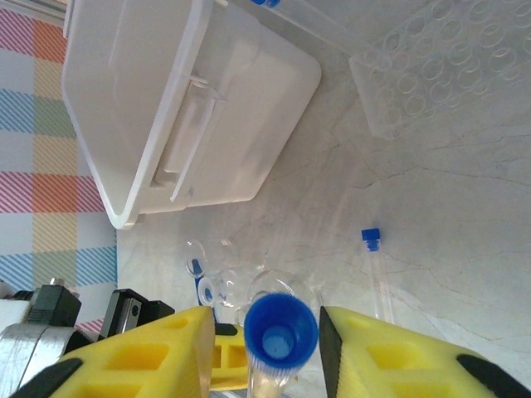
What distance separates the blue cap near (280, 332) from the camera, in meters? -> Seen from the camera, the blue cap near (280, 332) lies at a depth of 0.077 meters.
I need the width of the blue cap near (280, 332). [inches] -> A grasp on the blue cap near (280, 332) requires a jaw opening of about 0.7 inches.
